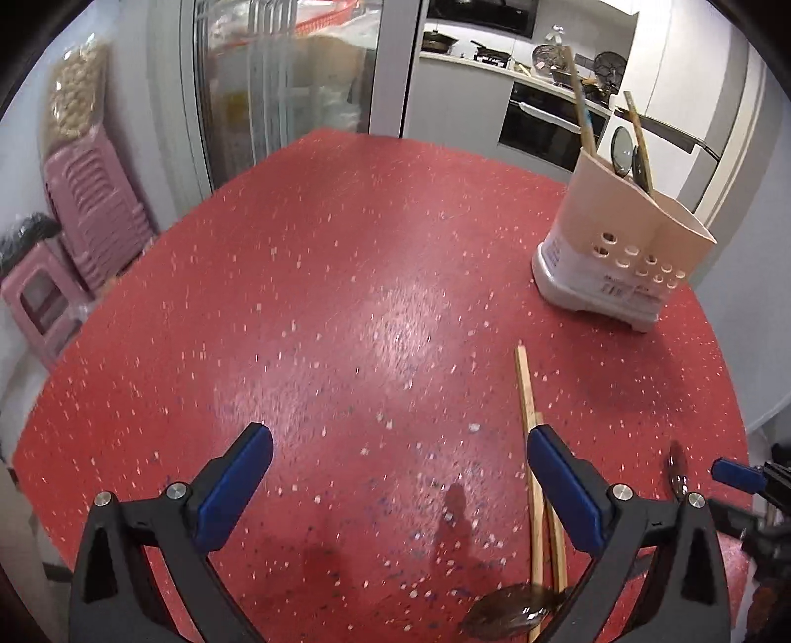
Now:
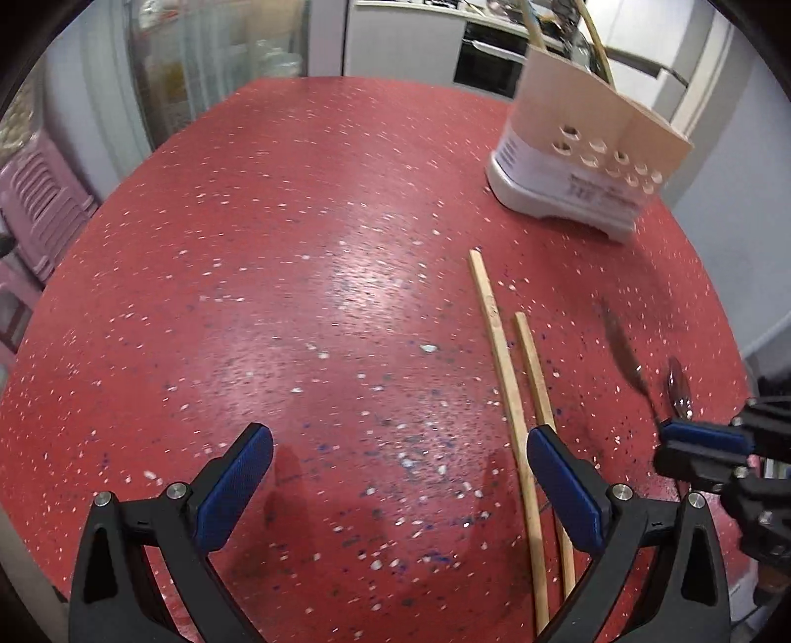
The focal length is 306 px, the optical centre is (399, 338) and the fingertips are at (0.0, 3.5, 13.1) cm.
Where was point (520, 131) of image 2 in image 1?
[565, 234]
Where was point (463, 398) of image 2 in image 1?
[497, 470]
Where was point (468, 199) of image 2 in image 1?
[514, 291]
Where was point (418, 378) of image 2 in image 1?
[462, 450]
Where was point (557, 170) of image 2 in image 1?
[594, 271]
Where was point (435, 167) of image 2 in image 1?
[487, 255]
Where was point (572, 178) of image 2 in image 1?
[606, 279]
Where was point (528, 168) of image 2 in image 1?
[569, 268]
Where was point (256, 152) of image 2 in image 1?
[314, 207]
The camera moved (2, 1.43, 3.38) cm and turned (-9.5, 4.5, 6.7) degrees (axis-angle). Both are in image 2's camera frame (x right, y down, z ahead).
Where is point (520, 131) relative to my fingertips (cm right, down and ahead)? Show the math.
Match in image 1: (565, 234)
Lens distortion: too large to triangulate
Depth by eye ≈ 17.7 cm
Right of the camera ≈ 9.0 cm
Down from the camera ≈ -15.5 cm
Offset = (right, down, depth) - fingertips = (9.0, -15.5, 17.7) - (0.0, 3.5, 13.1) = (9.0, -19.0, 4.6) cm
Is that point where the fingertips would close? no
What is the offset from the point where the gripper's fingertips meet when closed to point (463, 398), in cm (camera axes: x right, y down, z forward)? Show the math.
Match in image 1: (497, 470)
Lens distortion: too large to triangulate
Depth by eye ≈ 13.6 cm
Right of the camera ≈ 3.0 cm
Down from the camera ≈ 2.8 cm
Offset = (right, down, depth) - fingertips = (3.0, 2.8, 13.6) - (0.0, 3.5, 13.1) = (3.0, -0.7, 0.5) cm
Is that point where the fingertips would close? maybe
